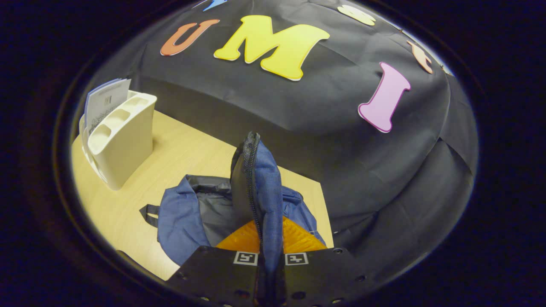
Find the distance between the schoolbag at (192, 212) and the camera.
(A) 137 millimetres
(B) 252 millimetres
B
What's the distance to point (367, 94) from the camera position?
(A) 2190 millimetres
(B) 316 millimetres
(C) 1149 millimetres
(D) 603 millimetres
B
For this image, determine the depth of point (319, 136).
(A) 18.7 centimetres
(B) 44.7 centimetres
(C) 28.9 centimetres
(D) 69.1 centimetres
B
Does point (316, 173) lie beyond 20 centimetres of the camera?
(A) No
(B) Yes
B
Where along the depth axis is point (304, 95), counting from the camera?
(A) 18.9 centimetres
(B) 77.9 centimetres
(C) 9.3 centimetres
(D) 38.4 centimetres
D
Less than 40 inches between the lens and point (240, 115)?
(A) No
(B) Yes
B
